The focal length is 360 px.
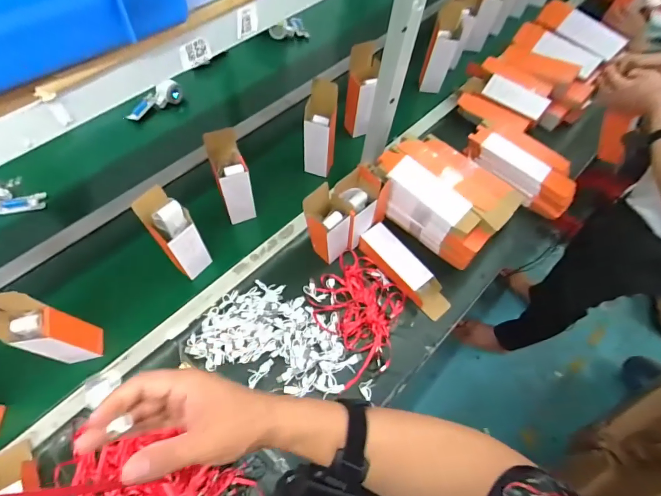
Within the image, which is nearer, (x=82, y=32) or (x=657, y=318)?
(x=82, y=32)

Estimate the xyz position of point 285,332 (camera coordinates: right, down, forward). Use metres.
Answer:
(-0.095, 0.179, 0.766)

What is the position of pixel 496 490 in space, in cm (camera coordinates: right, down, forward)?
(14.6, 21.3, 31.8)

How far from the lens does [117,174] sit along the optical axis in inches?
44.52

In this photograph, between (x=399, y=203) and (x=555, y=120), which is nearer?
(x=399, y=203)

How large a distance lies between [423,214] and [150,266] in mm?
649

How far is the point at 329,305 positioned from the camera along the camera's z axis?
0.818 m

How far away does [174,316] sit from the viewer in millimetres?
797

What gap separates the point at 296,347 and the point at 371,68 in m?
0.690

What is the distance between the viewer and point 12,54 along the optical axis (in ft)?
0.949

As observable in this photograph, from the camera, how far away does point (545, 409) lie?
1.526 meters

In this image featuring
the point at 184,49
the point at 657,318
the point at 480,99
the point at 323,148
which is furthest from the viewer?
the point at 657,318

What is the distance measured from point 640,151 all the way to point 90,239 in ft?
4.214

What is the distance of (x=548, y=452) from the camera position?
1.477 meters

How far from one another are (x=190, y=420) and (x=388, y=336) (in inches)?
21.07

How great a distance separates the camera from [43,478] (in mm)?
641

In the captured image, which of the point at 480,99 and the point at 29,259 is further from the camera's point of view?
the point at 480,99

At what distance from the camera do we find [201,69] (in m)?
1.227

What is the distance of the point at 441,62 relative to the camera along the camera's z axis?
1088 millimetres

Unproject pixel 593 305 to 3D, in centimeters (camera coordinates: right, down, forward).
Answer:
(90.9, 19.8, 125.4)

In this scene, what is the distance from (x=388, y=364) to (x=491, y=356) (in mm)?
1091

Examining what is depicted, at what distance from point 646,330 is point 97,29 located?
212.1 centimetres

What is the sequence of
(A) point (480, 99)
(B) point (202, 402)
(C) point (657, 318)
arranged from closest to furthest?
(B) point (202, 402) → (A) point (480, 99) → (C) point (657, 318)
